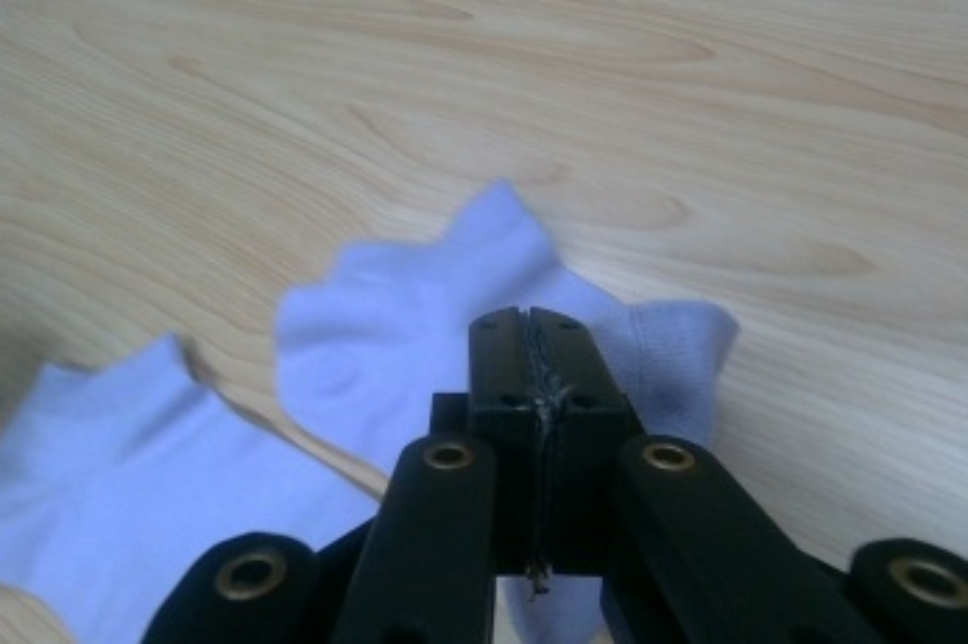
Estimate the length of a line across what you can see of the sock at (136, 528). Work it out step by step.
Actual size ≈ 8.0 cm
Endpoints: (62, 619), (230, 414)
Apparent size = √((230 - 62)² + (619 - 414)²) = 265 px
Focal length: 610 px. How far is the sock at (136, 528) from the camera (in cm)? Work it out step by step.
Distance from the camera = focal length × actual size / apparent size = 610 × 8.0 / 265 = 18.4 cm
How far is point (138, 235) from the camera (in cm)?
25.0
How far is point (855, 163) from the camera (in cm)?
17.7
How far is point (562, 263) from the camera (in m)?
0.191
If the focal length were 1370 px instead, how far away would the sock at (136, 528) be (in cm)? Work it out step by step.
Distance from the camera = focal length × actual size / apparent size = 1370 × 8.0 / 265 = 41.4 cm
